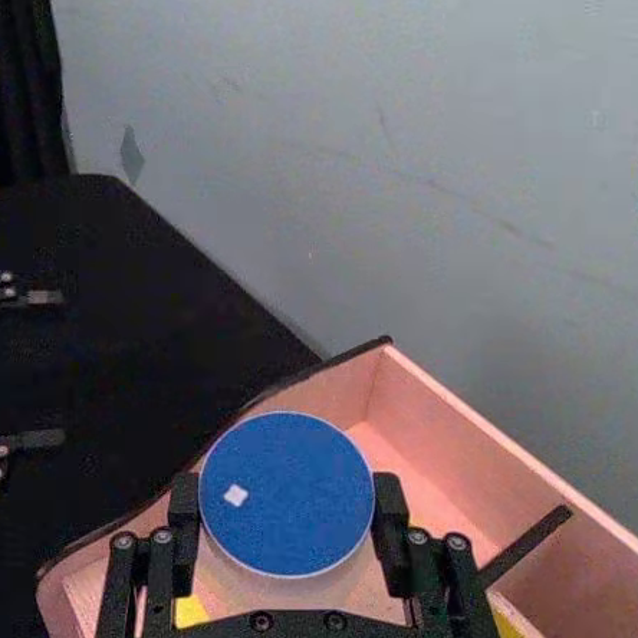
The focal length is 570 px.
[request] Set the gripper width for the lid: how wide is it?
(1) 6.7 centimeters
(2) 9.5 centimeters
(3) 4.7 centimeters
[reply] 3
